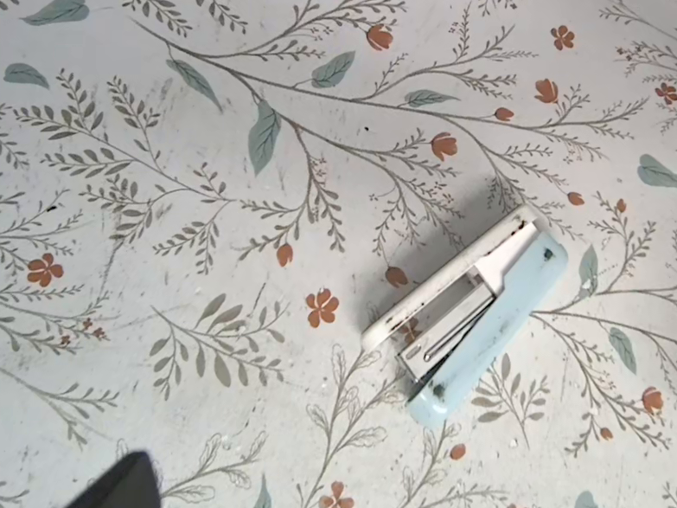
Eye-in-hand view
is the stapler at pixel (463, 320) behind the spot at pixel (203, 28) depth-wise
No.
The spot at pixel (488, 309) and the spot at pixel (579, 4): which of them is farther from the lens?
The more distant is the spot at pixel (579, 4).
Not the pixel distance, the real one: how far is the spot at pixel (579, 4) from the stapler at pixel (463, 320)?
Around 0.215 metres, point to point.
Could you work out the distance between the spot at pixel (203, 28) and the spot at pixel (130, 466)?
Looks like 0.281 metres.
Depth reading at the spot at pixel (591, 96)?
Depth: 0.328 metres.
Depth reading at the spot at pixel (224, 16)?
Somewhere near 0.337 metres.
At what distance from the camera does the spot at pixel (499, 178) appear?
Its depth is about 0.316 metres.
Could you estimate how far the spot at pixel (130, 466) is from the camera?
About 0.102 metres.
